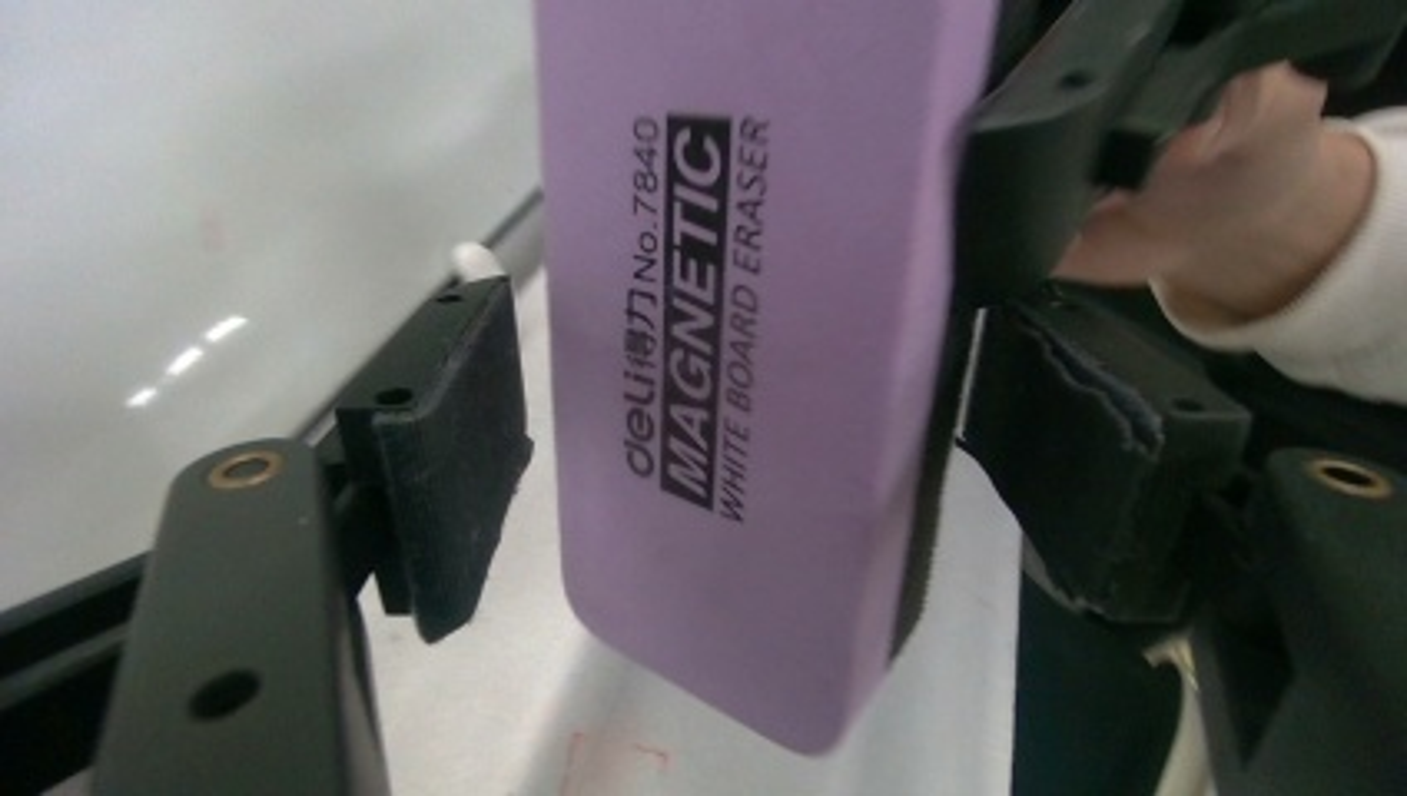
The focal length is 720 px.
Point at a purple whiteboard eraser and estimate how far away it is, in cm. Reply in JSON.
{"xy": [754, 121], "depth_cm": 7.9}
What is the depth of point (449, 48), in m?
0.216
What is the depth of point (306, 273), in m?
0.172
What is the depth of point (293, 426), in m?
0.167
